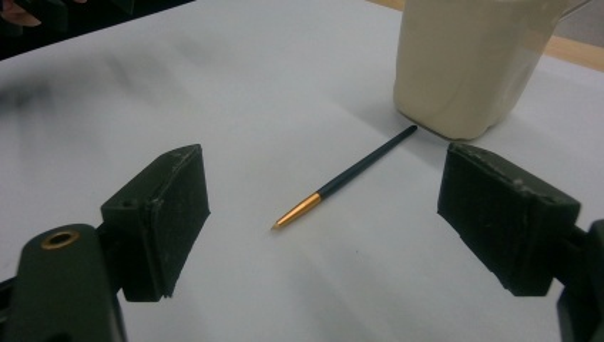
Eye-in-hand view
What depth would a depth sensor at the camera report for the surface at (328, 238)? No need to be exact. 8 inches.
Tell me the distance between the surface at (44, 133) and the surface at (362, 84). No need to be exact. 13 inches.
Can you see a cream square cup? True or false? True.
